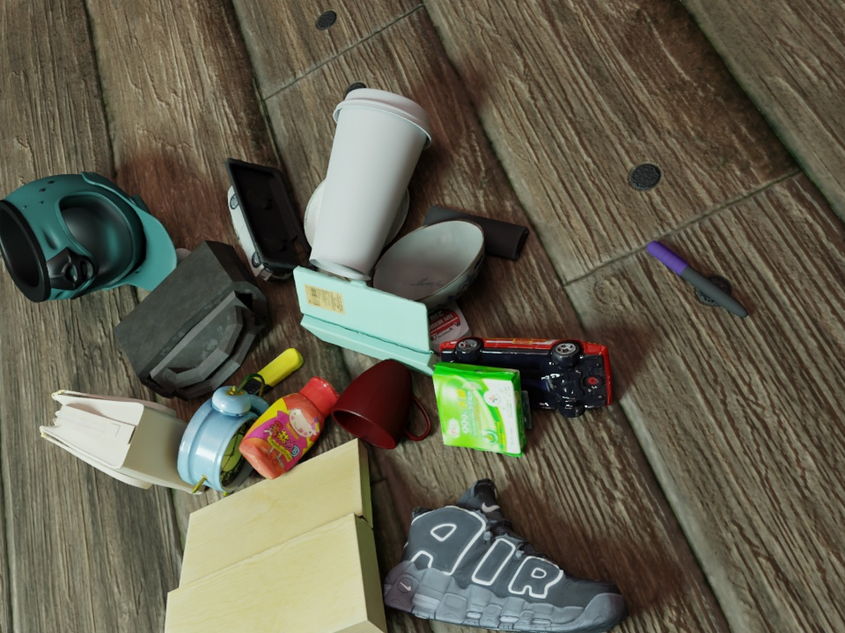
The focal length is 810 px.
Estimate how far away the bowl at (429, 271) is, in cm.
98.1
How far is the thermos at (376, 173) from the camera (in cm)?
103.5
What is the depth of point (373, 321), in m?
0.939
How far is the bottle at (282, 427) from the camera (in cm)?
98.6
